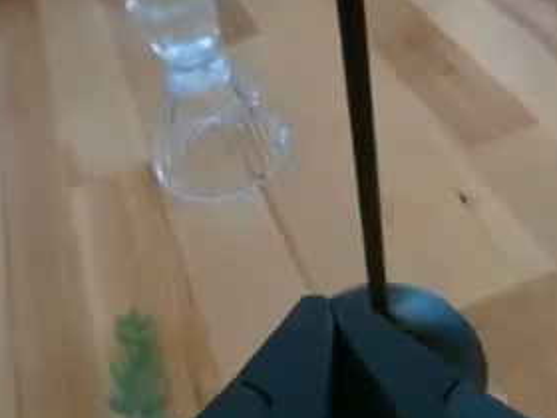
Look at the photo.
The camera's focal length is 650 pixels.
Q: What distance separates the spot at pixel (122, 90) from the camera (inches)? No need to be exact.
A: Around 16 in.
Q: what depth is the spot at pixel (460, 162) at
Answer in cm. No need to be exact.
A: That's 32 cm.
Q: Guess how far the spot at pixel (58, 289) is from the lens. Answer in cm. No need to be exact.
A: The camera is 31 cm from the spot at pixel (58, 289).
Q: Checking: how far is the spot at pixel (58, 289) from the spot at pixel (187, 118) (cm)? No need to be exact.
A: The distance is about 13 cm.
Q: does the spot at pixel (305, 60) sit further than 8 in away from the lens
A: yes
